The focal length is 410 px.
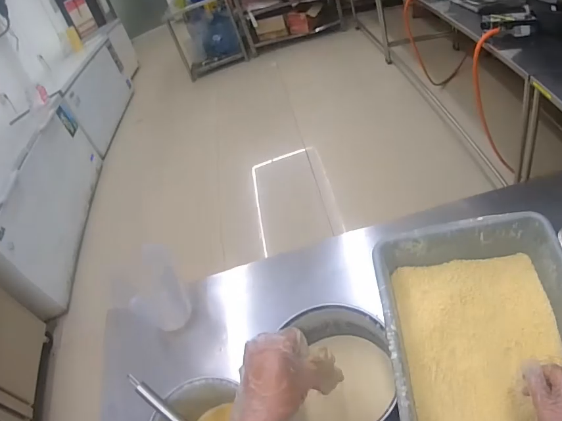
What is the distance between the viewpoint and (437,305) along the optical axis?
68.3 centimetres

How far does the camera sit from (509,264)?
69.7 centimetres

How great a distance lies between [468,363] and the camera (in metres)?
0.608

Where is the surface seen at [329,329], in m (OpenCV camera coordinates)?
(0.088, 0.220, 0.724)

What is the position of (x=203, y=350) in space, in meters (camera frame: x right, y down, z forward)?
(-0.202, 0.342, 0.955)

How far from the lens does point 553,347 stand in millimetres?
563

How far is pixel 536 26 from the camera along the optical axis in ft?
5.061

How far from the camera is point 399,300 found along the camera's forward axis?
2.324ft

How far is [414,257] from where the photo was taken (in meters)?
0.724

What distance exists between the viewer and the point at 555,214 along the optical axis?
2.652 ft

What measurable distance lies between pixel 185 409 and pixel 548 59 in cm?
204.4

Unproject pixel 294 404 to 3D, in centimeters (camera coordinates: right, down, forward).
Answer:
(1.2, 23.6, 45.6)

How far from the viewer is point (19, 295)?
86.28 inches
